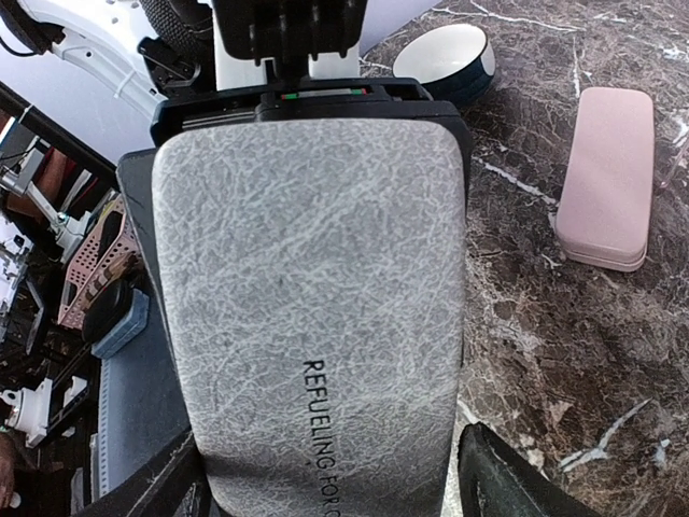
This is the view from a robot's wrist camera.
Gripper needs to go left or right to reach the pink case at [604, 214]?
Right.

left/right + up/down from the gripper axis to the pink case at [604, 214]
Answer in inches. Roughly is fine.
Right: 7 in, up: 1 in.

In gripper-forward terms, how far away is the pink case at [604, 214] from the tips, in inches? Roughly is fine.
5 in.

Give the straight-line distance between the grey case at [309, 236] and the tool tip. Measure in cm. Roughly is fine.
6 cm.

